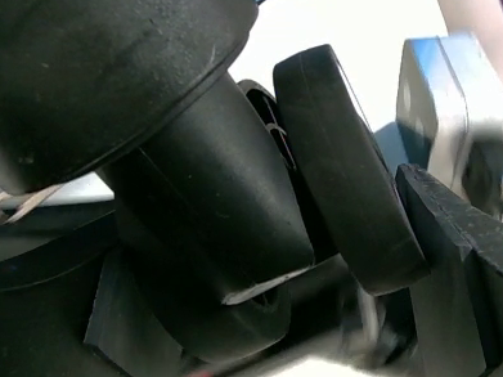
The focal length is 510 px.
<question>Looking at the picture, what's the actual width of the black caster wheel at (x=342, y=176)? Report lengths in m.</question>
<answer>0.015 m.</answer>
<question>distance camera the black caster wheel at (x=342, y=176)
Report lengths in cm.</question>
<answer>9.8 cm.</answer>
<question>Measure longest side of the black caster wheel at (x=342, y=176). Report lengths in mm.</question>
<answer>52 mm.</answer>
